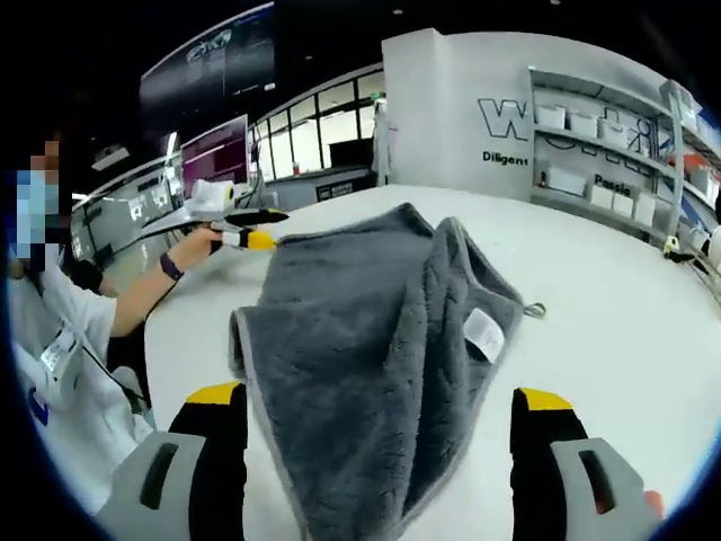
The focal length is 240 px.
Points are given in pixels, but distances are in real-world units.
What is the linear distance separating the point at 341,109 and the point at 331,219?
405.2cm

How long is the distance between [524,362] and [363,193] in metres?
1.032

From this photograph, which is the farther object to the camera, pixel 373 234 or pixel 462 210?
pixel 462 210

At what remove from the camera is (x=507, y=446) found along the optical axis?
13.7 centimetres

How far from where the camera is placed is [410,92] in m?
2.111

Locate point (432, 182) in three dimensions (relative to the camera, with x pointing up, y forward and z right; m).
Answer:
(1.184, 2.603, 0.683)

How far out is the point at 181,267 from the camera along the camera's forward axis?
0.394 m

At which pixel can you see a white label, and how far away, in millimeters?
[484, 334], 236 millimeters

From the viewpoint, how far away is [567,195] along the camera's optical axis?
1447 mm

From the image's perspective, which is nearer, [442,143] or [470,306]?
[470,306]

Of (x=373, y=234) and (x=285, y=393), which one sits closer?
(x=285, y=393)

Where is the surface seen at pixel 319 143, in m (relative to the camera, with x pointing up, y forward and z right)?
(2.805, 4.162, -1.131)

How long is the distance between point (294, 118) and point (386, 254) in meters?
5.544

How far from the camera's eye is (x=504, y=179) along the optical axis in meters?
2.172

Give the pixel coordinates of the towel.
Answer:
(373,339)

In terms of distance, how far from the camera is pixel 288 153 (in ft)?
15.774

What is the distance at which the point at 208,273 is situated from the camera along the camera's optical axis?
465 millimetres

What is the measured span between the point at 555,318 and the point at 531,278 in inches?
4.27

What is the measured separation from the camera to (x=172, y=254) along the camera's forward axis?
37.9 centimetres
